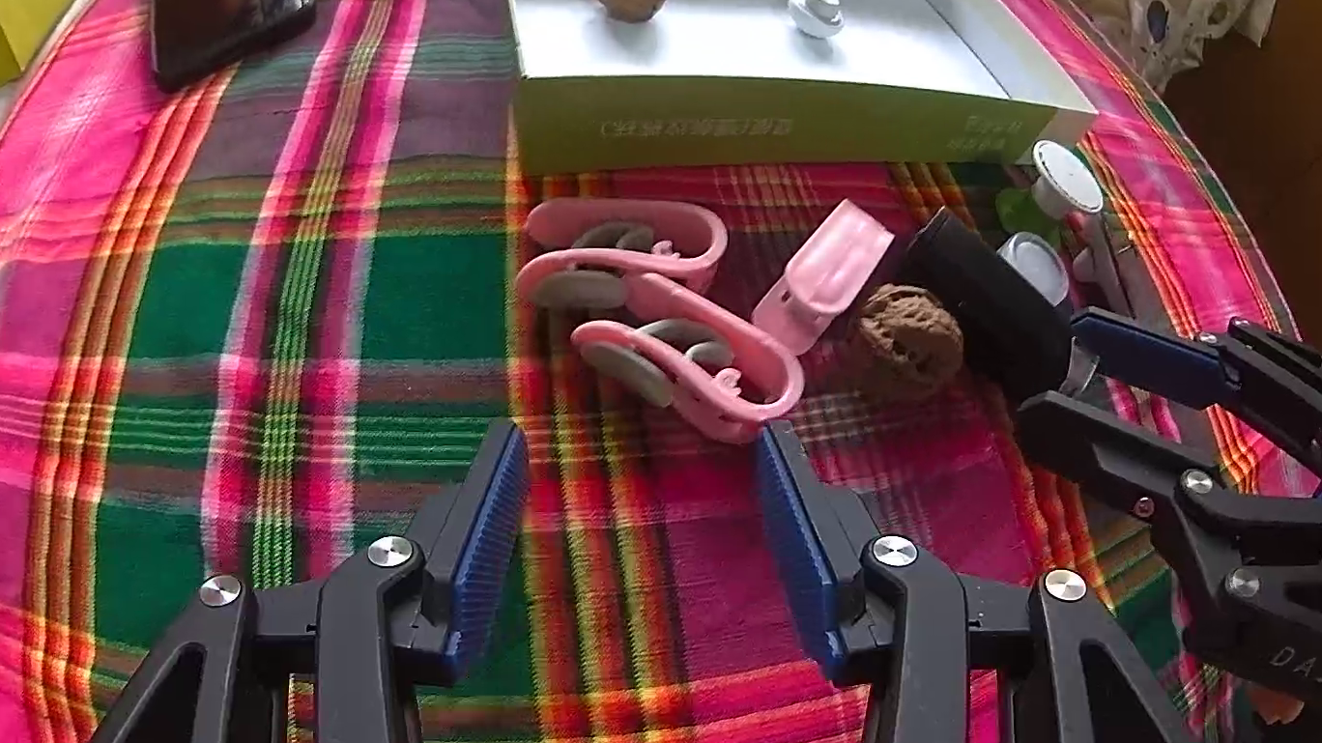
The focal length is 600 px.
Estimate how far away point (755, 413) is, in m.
0.120
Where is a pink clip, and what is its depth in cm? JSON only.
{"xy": [830, 268], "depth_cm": 13.7}
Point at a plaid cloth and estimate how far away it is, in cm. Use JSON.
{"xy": [217, 324], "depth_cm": 12.8}
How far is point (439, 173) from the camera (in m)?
0.163
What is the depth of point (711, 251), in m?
0.139
